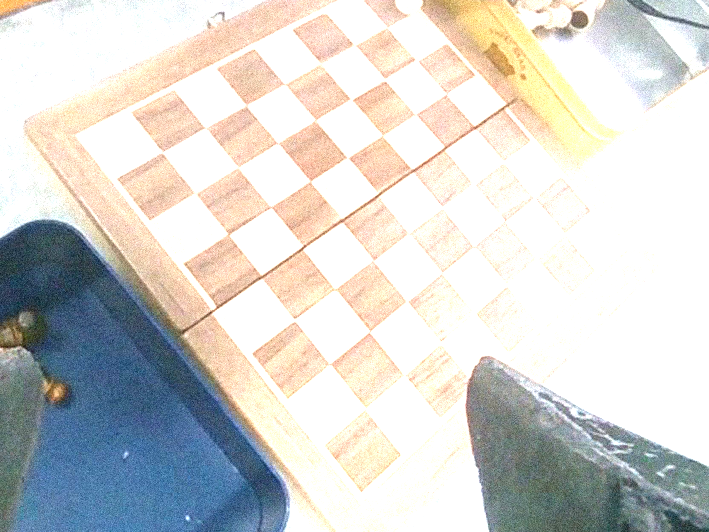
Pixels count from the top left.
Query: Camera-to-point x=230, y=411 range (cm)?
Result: As far as I can tell, point x=230, y=411 is 34.7cm from the camera.
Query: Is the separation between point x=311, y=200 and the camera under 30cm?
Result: no
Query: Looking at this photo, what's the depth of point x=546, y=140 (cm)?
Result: Looking through the camera, point x=546, y=140 is about 50.6cm away.
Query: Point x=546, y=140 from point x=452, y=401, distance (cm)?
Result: The direct distance between point x=546, y=140 and point x=452, y=401 works out to 19.9cm.
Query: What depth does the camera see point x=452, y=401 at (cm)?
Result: The depth of point x=452, y=401 is 40.9cm.
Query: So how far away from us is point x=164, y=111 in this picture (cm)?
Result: The z-distance from the camera to point x=164, y=111 is 41.0cm.
